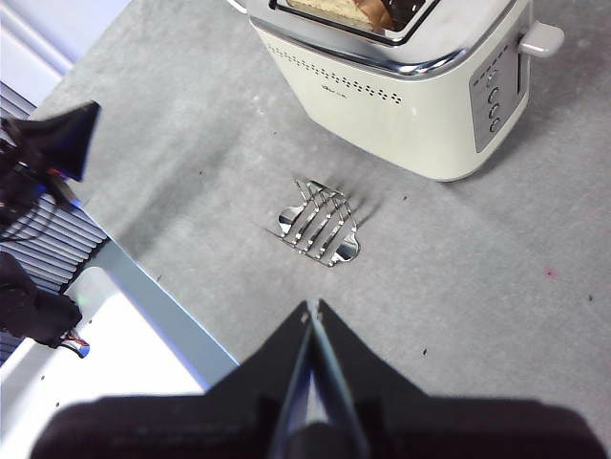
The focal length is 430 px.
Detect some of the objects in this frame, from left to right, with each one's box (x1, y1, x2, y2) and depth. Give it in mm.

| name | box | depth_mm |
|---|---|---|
| cream toaster | [228, 0, 564, 181] | 324 |
| metal toast rack | [276, 180, 360, 267] | 498 |

